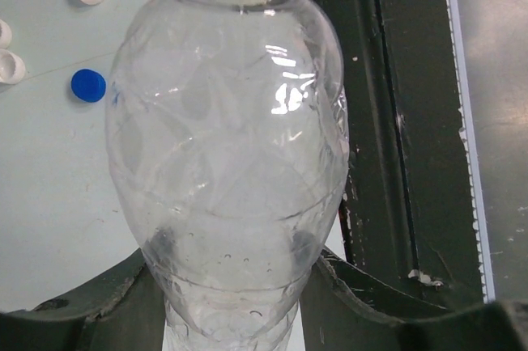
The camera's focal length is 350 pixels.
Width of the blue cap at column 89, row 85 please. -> 3 cm
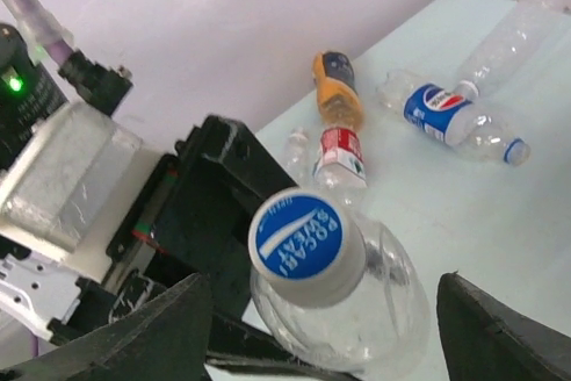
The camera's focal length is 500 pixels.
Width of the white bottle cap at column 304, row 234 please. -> 3 cm
